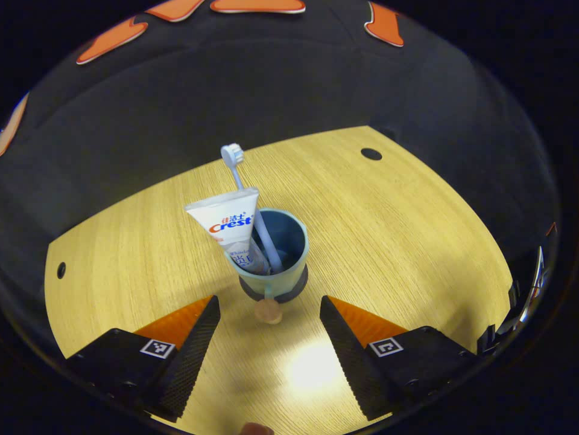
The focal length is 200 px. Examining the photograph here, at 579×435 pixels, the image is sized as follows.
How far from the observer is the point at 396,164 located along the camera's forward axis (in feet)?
1.35

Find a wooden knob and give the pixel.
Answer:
(269, 312)

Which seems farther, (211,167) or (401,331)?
(211,167)

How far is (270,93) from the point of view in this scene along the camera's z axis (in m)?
0.31

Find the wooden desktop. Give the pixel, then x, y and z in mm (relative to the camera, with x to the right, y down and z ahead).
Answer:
[397,223], at (192, 11, 305)

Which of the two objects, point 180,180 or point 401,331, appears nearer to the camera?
point 401,331

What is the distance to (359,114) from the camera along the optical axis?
0.46 metres

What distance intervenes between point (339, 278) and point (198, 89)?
1.345 feet

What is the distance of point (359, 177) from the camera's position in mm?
378

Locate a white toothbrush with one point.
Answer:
(266,240)

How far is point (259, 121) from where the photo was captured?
14.21 inches

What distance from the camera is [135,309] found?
20.5cm

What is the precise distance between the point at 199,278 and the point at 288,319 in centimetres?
15.0

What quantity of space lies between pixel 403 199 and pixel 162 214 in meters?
0.49

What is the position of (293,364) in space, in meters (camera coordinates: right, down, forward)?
(0.014, 0.213, 0.180)

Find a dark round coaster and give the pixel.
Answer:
(287, 296)

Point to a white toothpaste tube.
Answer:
[230, 226]

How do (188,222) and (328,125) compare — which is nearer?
(188,222)

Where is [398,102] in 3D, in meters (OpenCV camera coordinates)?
(0.331, -0.374, 0.395)

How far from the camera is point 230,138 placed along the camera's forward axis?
1.202 feet

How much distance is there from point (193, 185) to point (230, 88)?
0.24 meters

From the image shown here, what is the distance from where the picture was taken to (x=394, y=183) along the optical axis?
1.207 ft
